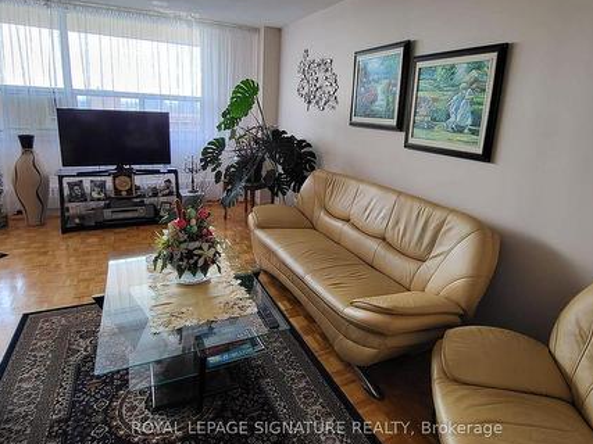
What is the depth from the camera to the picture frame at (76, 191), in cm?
387.9
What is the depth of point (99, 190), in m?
3.990
